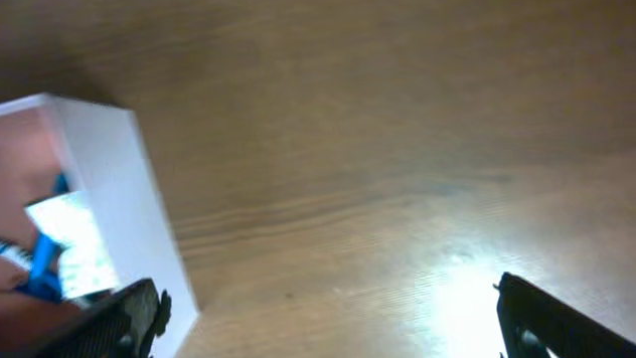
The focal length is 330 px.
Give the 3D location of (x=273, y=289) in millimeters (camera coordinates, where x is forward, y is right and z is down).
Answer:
(294, -40, 99)

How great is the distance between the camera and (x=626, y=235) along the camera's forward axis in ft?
0.97

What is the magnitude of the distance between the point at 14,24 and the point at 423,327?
43.8cm

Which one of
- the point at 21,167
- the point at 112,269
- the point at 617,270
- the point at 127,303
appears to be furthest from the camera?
the point at 617,270

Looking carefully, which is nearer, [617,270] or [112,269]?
[112,269]

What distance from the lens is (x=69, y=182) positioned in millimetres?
275

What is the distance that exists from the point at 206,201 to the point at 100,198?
0.09 m

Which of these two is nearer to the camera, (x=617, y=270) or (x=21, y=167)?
(x=21, y=167)

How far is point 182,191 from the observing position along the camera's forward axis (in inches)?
11.10

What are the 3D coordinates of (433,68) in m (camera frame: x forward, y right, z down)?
(0.277, 0.098, -0.094)

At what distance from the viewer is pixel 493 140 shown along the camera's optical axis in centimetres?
28.4

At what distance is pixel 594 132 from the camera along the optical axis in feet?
0.94

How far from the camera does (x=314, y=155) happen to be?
28.2cm

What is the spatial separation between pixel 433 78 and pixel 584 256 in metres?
0.21

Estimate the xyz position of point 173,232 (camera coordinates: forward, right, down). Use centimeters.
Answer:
(28.6, -12.7, 4.7)

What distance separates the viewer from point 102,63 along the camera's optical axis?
0.884 feet

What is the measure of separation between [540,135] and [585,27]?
96 mm

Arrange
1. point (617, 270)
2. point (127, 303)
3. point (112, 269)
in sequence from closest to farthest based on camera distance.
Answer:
point (127, 303) → point (112, 269) → point (617, 270)

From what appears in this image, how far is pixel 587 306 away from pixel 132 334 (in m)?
0.38

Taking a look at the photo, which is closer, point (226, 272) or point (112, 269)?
point (112, 269)

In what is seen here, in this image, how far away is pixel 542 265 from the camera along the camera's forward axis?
0.977ft

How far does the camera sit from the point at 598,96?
28.2 centimetres

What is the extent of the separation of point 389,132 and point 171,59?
19.4cm
